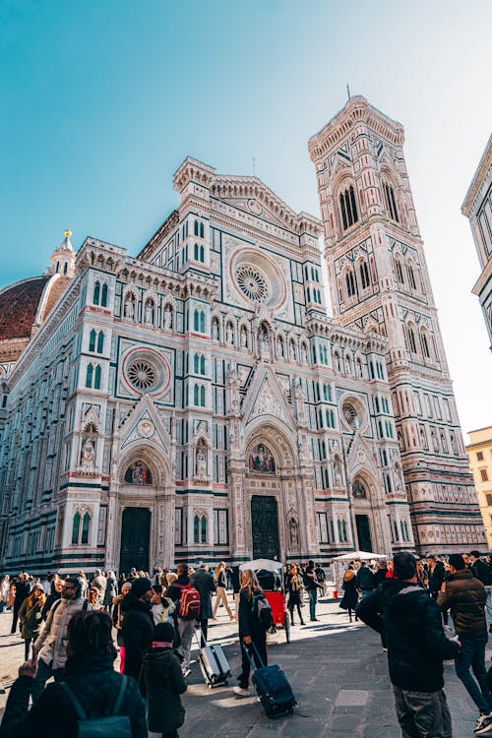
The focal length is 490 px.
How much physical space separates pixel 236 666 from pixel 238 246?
27.3 metres

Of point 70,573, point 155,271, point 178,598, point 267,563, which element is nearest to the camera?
point 178,598

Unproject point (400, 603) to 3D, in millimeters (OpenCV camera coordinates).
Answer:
(1247, 1888, 3902)

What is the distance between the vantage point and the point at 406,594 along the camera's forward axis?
3918mm

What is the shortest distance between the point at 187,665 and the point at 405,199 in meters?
48.1

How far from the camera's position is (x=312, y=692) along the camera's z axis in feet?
22.9

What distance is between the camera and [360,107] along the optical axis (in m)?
47.9

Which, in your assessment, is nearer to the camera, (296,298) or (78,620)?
(78,620)

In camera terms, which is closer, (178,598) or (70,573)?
(178,598)

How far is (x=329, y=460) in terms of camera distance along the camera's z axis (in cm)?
3020

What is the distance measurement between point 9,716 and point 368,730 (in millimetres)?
4552

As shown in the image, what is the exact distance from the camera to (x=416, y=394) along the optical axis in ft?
126

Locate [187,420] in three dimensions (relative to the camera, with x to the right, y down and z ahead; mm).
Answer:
(-3031, 2674, 25109)

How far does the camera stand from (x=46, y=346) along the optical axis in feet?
105

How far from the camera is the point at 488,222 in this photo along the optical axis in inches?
707

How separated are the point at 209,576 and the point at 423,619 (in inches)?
283

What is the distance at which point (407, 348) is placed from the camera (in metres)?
40.0

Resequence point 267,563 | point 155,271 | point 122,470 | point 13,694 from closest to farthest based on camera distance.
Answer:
point 13,694, point 267,563, point 122,470, point 155,271

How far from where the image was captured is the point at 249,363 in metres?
29.8

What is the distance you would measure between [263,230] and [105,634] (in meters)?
33.4

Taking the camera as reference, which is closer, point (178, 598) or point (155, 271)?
point (178, 598)

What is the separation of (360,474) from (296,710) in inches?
1083

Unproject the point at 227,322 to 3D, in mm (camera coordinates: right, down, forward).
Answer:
(-1120, -2876, 29844)
